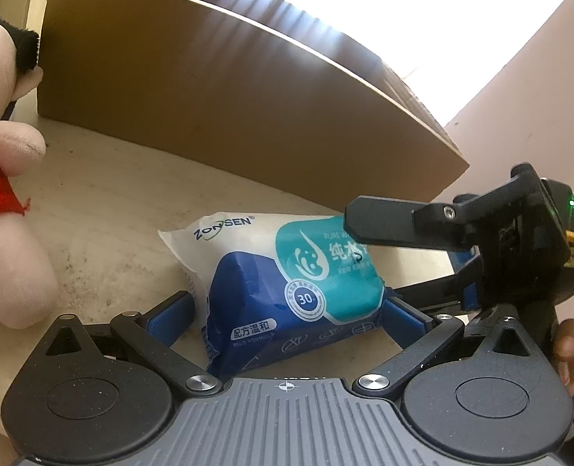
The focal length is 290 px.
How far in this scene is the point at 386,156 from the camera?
0.731 feet

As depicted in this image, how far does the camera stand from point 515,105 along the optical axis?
1.941 feet

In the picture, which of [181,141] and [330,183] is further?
[330,183]

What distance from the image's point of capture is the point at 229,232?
124 millimetres

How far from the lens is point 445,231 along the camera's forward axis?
0.363 feet

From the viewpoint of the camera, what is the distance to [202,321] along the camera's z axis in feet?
0.425

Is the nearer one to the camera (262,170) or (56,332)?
(56,332)

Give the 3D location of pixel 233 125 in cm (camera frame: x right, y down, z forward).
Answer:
(-3.7, -7.4, 19.1)

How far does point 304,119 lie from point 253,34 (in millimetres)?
71

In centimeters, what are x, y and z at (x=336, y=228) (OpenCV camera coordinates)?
(2.5, -0.2, 14.7)

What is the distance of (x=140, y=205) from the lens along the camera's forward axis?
0.171 metres

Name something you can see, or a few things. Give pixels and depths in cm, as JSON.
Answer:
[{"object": "wet wipes pack", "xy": [287, 285], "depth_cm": 11.9}, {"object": "pale bench", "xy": [112, 192], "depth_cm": 16.4}]

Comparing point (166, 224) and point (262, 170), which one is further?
point (262, 170)

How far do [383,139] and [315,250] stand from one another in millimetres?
126

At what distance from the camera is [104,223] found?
150mm

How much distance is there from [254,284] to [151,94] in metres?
0.143

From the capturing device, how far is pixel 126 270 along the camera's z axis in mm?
144

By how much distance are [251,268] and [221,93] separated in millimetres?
119
